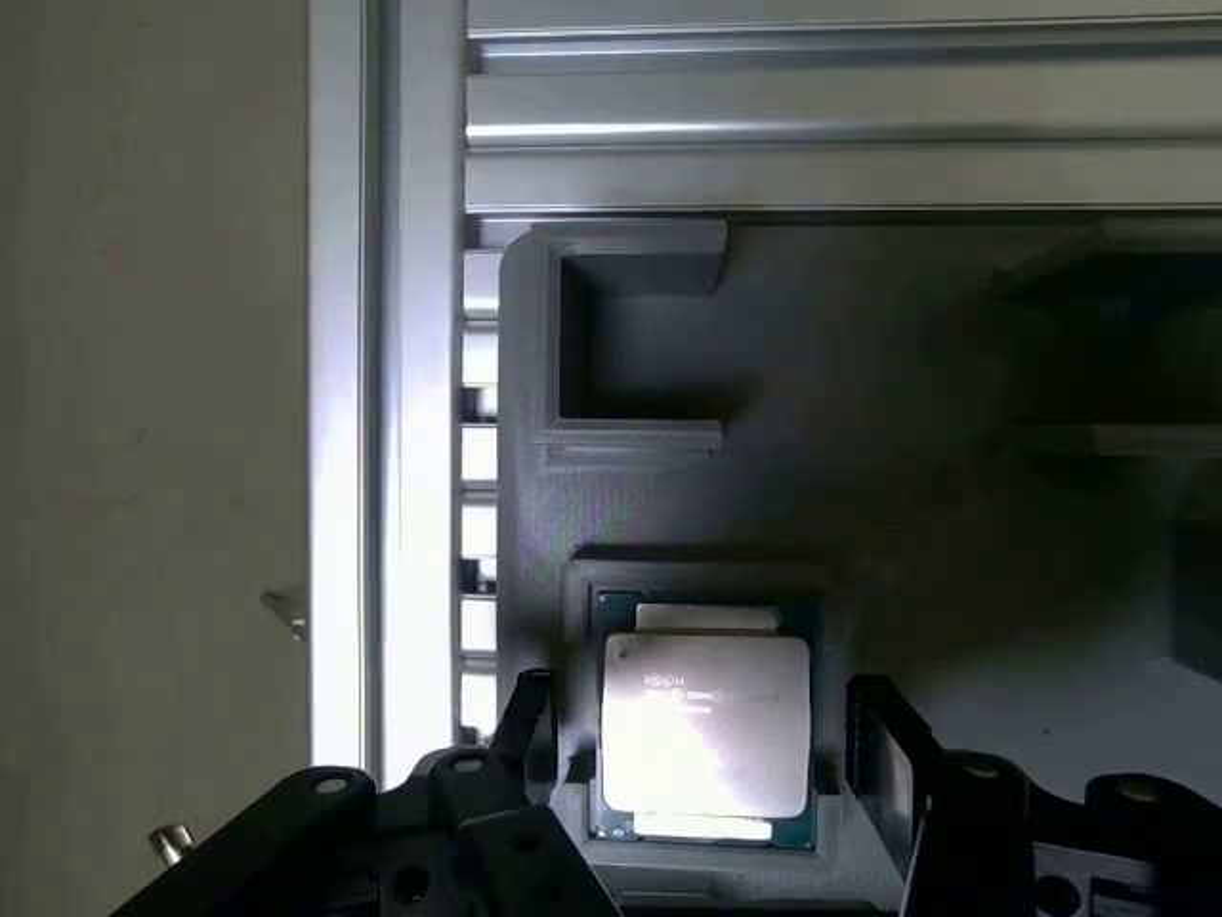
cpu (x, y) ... [701, 736]
